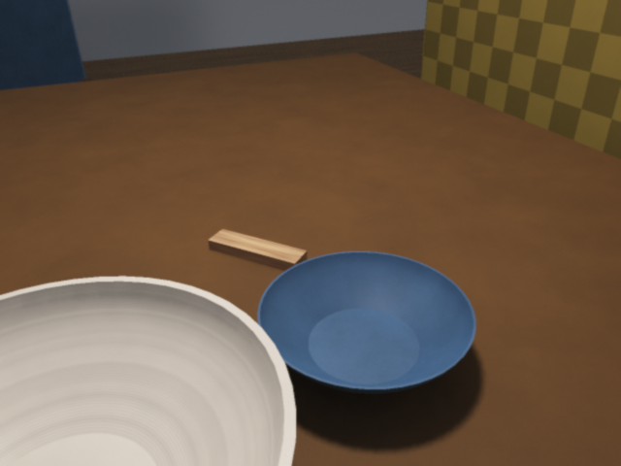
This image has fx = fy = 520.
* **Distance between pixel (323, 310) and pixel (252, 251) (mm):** 81 mm
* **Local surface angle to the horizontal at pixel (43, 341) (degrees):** 44°
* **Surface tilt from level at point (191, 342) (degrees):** 47°
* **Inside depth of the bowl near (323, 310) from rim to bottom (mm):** 24 mm
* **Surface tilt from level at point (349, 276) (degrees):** 43°
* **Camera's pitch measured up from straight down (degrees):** 60°
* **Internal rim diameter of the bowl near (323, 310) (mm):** 109 mm
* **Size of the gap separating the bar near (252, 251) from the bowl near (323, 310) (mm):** 36 mm
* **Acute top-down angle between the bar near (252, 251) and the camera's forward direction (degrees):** 62°
